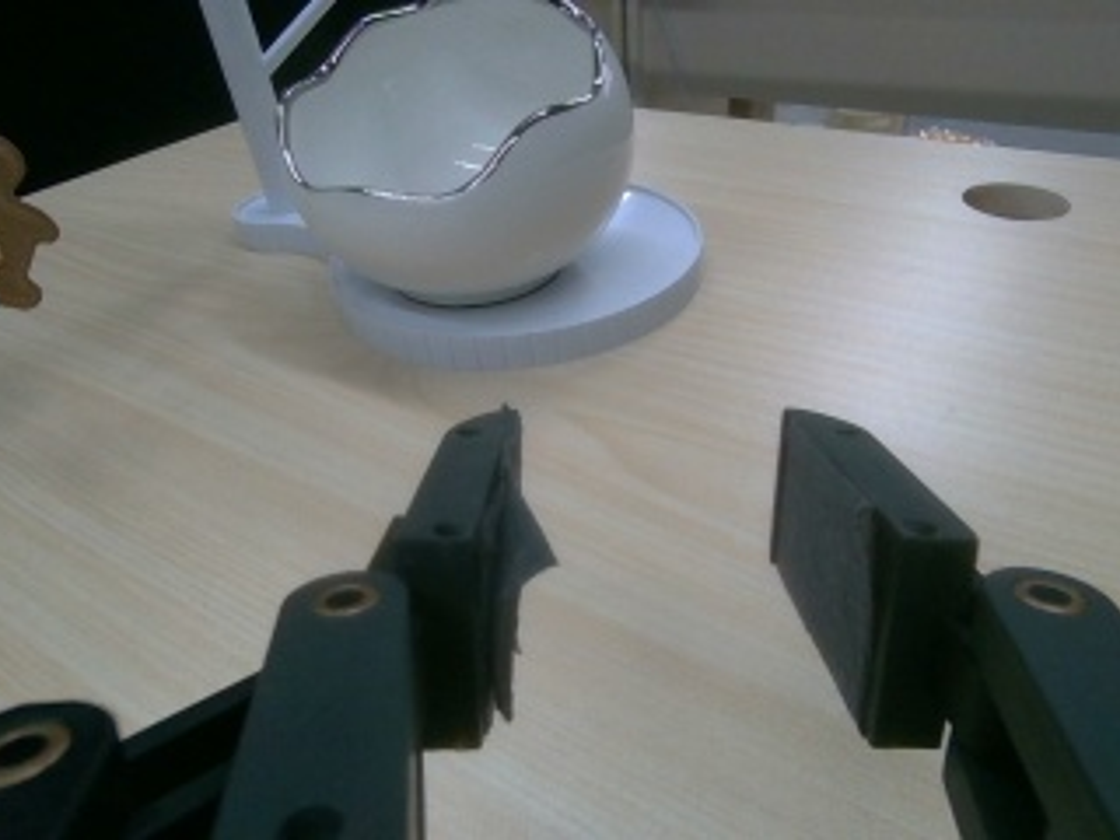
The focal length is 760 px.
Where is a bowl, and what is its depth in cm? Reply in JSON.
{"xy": [453, 131], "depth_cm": 33.8}
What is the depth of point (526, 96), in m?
0.325
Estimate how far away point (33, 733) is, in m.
0.056
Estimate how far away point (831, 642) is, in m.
0.087
